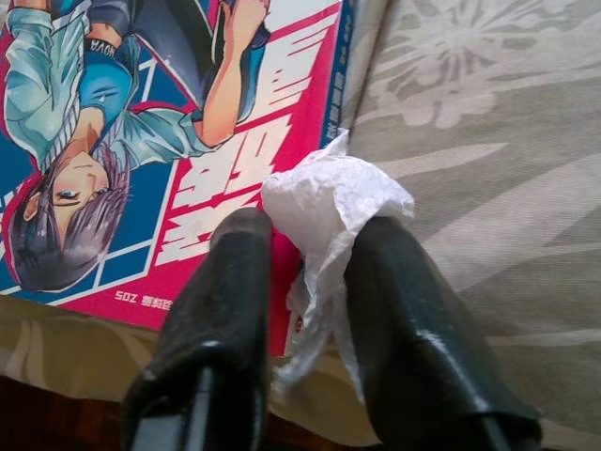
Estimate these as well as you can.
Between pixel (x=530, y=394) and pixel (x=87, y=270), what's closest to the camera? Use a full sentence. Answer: Pixel (x=530, y=394) and pixel (x=87, y=270) differ in depth, and the closer of them is pixel (x=530, y=394).
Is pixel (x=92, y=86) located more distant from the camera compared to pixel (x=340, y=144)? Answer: yes
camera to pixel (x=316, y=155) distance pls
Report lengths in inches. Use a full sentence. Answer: Along the camera's viewing axis, pixel (x=316, y=155) is 4.2 inches out.
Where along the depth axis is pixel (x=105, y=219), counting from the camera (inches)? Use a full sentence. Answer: Pixel (x=105, y=219) appears at a camera distance of 5.1 inches.
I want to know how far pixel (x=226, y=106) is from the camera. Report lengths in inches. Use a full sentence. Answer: From the look of it, pixel (x=226, y=106) is 4.9 inches from the camera.
